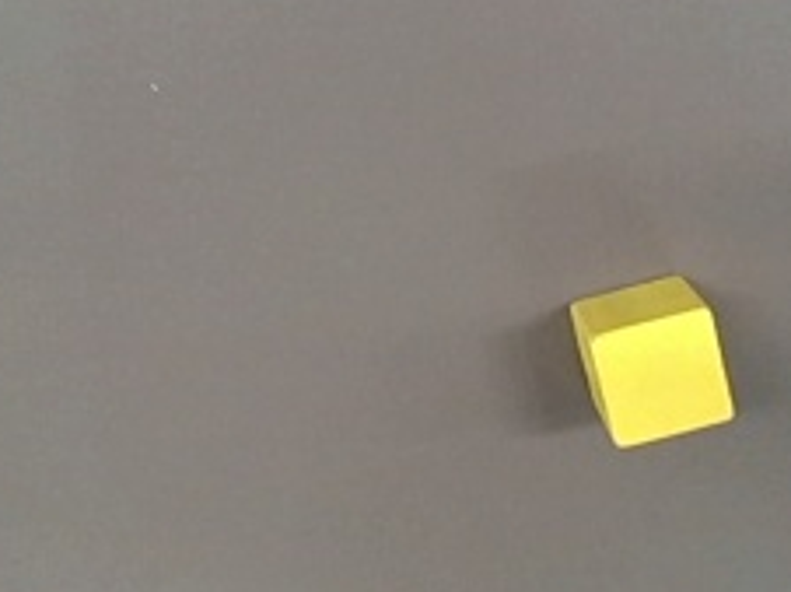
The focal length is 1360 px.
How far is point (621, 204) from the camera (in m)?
0.56
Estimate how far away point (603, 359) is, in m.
0.53
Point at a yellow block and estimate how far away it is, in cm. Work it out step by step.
Position in the image: (645, 341)
Opposite edges: (634, 289), (674, 437)
Size in pixels = sqrt((674 - 634)^2 + (437 - 289)^2) = 153 px
True size ≈ 6.1 cm
Depth = focal length * true size / size in pixels = 1360 * 6.1 / 153 = 54.2 cm
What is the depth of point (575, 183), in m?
0.56
